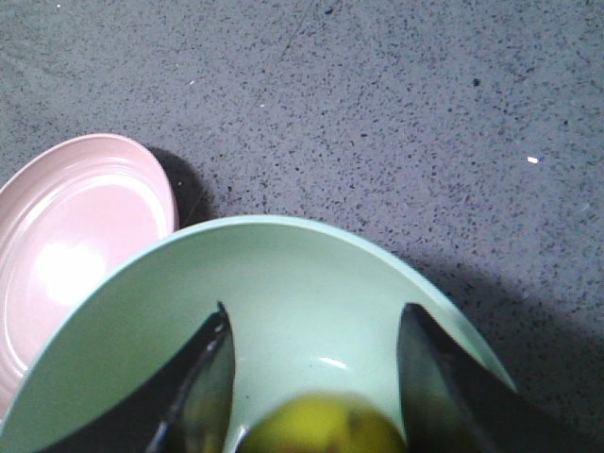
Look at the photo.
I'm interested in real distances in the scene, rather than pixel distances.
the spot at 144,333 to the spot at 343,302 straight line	0.095 m.
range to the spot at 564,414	0.193 m.
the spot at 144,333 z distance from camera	0.216 m.
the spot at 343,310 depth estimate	0.197 m.
